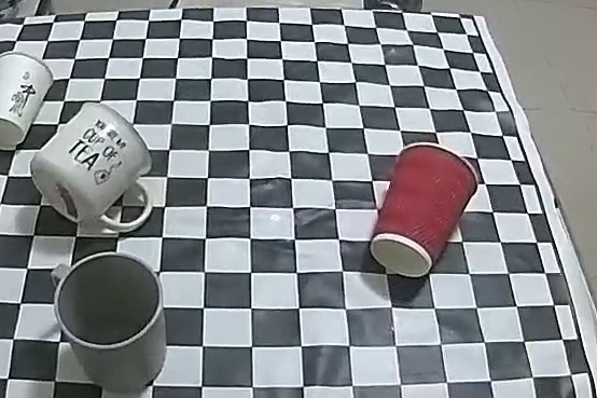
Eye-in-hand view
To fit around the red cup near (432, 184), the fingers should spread 7.4 cm.
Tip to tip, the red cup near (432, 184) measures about 13.4 cm.
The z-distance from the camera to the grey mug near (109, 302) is 54.9 cm.
